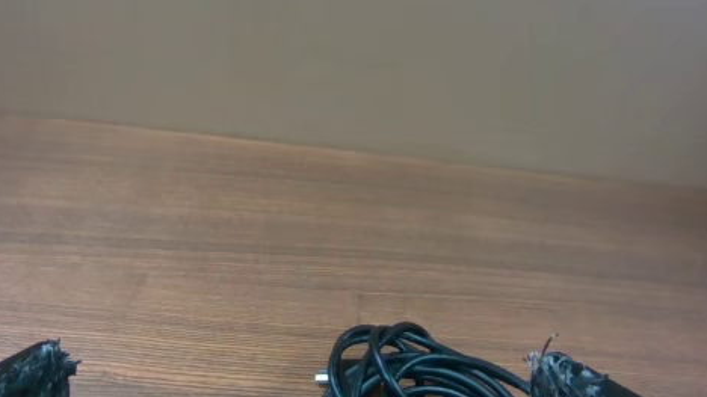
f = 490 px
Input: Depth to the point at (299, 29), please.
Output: It's 0.562 m away.
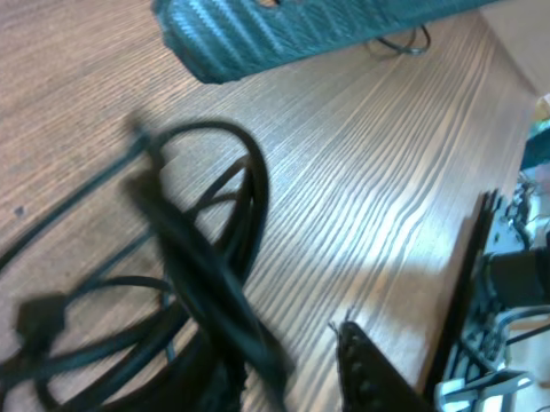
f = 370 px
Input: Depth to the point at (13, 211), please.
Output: It's 0.232 m away.
